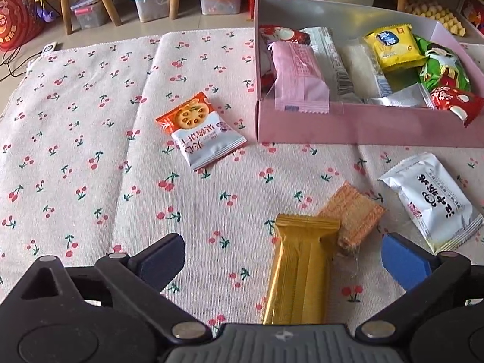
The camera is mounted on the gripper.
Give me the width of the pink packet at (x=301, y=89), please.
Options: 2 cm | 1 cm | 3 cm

3 cm

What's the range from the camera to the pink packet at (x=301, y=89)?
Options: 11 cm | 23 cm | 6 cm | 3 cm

23 cm

